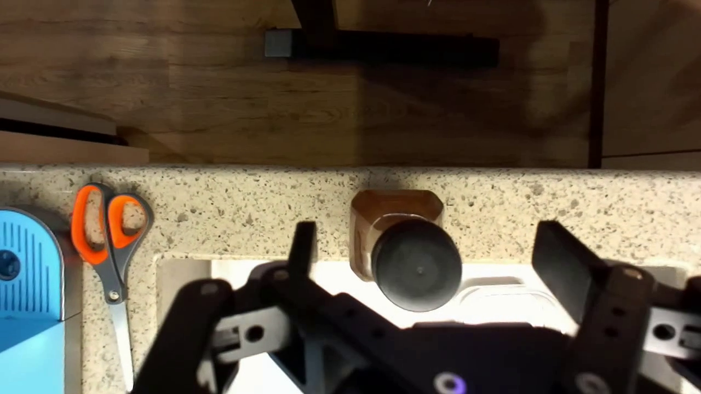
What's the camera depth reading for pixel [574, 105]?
1.249 meters.
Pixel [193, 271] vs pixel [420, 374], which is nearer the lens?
Pixel [420, 374].
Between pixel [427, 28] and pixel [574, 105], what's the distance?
0.515 meters.
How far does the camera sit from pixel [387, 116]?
1.263 meters.
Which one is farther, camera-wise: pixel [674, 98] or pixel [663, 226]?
Pixel [674, 98].
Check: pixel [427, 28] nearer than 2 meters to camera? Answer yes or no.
Yes.
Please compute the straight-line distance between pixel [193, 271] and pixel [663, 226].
0.514 meters.
